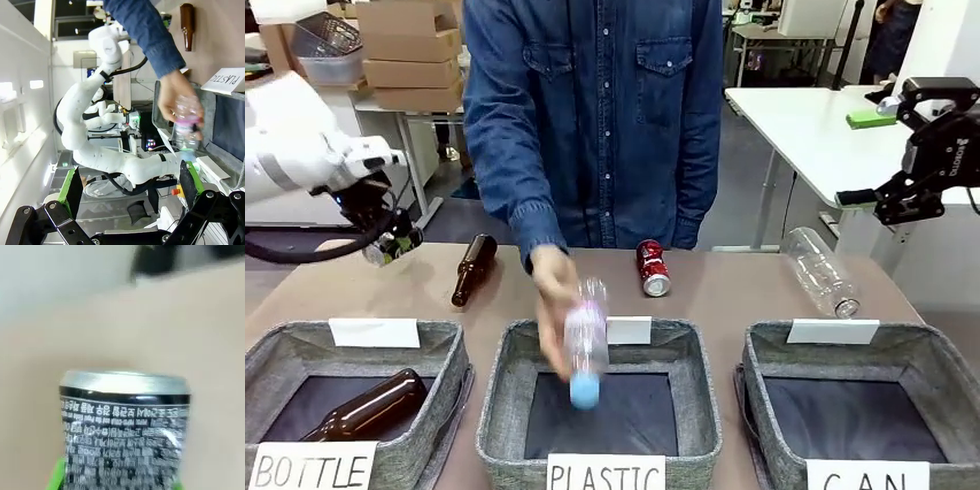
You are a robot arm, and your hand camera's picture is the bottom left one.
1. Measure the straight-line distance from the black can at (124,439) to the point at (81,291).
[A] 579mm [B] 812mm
B
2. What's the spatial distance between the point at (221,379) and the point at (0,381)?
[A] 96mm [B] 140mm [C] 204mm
A
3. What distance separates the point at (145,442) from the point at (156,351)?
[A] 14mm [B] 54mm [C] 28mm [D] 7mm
B
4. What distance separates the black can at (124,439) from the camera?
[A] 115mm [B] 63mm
A
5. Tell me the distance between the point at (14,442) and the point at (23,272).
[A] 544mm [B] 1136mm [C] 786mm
C
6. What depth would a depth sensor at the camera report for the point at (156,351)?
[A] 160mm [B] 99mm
A
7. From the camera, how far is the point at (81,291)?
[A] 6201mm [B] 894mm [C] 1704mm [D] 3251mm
B
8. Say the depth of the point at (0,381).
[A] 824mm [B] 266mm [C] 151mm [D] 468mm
C
